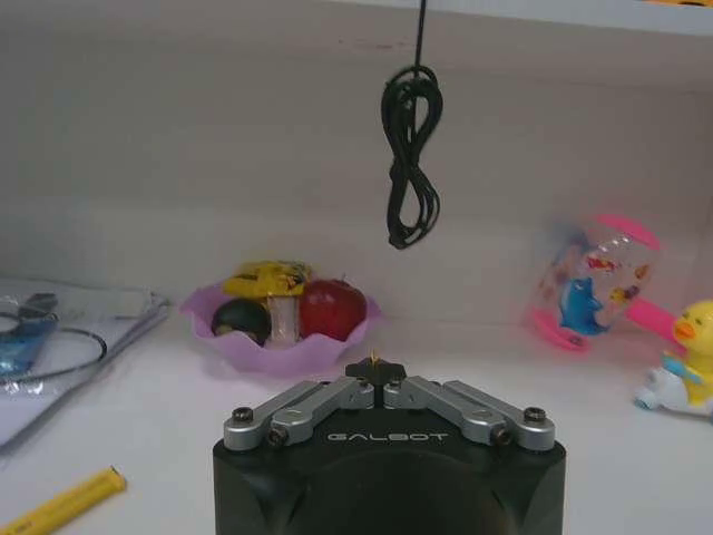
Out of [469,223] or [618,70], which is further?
[469,223]

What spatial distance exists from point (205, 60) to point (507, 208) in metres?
0.416

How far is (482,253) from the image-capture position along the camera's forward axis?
1.929 ft

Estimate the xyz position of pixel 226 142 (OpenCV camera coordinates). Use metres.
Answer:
(-0.155, -0.159, 0.540)

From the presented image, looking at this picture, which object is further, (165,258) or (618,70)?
(165,258)

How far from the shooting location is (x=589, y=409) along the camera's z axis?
0.430 m

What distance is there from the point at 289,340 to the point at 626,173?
475 mm

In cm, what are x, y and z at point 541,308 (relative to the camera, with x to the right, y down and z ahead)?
(25.1, 5.0, 57.3)

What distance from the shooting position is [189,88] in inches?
20.49

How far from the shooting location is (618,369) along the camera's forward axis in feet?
1.681

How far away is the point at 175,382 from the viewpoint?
0.419m

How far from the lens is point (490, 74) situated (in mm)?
518

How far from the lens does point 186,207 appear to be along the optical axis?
56.4 centimetres

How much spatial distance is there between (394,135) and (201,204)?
1.168ft

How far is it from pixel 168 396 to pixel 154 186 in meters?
0.286

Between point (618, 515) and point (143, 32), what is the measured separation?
0.593 metres

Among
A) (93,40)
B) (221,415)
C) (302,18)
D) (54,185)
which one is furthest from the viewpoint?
(54,185)

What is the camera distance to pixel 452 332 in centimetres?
58.2

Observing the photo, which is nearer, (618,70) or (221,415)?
(221,415)

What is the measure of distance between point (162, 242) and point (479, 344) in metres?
0.434

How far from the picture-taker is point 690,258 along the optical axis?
23.31 inches

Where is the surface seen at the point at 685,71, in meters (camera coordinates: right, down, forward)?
(0.326, -0.194, 0.423)

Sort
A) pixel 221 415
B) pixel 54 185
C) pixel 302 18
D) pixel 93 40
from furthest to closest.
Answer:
pixel 54 185 > pixel 93 40 > pixel 221 415 > pixel 302 18
